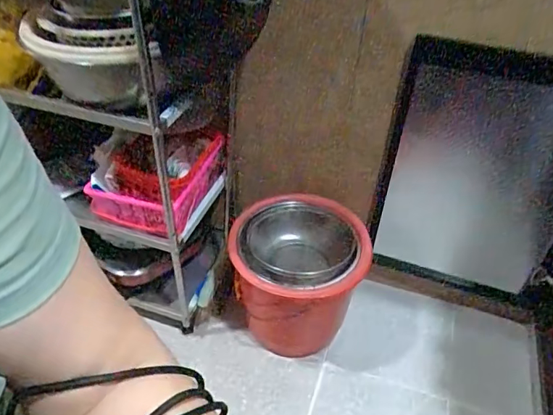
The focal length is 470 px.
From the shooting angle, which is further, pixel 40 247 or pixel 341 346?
pixel 341 346

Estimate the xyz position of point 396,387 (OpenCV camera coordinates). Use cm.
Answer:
(29.3, 43.7, 115.7)

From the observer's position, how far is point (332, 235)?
1176mm

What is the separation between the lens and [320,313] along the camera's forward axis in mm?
1167

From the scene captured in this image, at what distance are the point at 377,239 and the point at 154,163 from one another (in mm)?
745

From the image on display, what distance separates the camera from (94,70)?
761mm

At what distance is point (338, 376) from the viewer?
1189 millimetres

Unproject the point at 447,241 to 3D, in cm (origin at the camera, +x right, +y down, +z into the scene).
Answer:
(46.7, 9.2, 129.3)

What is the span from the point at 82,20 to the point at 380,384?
1014 millimetres

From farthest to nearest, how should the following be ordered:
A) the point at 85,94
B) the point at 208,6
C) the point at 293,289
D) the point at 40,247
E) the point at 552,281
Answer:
the point at 552,281
the point at 293,289
the point at 85,94
the point at 208,6
the point at 40,247

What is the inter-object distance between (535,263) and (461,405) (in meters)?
0.394

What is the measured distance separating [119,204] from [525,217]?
0.961 m

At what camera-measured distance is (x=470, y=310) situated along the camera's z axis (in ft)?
4.212

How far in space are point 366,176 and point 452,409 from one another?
0.578 metres

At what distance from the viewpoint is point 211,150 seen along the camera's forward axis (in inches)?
42.99

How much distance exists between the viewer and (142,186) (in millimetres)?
958

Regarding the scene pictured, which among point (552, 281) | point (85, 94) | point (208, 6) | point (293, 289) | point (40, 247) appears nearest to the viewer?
point (40, 247)

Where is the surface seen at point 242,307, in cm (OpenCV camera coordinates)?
(-8.9, 26.2, 123.0)

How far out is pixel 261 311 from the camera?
47.84 inches

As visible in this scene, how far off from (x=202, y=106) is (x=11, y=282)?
0.761m

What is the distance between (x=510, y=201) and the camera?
1161mm

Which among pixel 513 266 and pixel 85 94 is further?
pixel 513 266

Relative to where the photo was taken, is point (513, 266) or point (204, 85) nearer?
point (204, 85)
